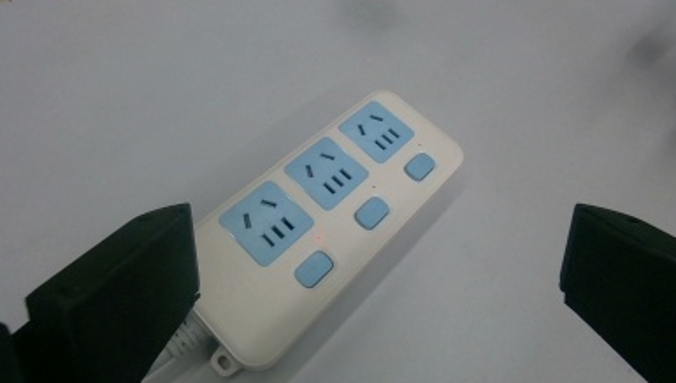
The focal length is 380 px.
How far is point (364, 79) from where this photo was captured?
10.99 inches

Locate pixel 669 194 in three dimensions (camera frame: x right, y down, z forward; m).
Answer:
(0.242, 0.002, 0.271)

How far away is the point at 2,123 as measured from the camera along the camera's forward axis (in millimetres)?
223

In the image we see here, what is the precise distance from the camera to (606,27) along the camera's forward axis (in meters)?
0.36

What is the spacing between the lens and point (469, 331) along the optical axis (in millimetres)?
205

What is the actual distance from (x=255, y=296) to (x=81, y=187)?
0.12 m

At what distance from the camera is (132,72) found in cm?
25.3

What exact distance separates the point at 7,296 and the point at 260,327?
0.413ft

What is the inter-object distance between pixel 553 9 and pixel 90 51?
0.39m

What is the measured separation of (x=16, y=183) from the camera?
0.684 ft

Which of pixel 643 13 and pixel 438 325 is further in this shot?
pixel 643 13

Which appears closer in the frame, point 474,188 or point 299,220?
point 299,220

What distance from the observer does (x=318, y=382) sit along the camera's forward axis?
18.4cm

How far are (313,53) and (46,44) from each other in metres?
0.18

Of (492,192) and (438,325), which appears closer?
(438,325)

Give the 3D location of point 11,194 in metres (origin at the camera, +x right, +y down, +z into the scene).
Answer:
(-0.175, 0.001, 0.205)

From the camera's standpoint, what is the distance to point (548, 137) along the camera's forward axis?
0.28 meters

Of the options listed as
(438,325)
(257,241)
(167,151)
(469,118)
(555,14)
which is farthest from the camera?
(555,14)

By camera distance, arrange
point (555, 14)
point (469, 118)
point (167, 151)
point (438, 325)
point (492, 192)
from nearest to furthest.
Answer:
point (438, 325) < point (167, 151) < point (492, 192) < point (469, 118) < point (555, 14)

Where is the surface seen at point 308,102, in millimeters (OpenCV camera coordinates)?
(-20, -61, 262)

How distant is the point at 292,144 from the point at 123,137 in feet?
0.33

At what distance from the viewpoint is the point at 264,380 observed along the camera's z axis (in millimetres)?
181

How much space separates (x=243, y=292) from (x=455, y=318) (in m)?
0.12
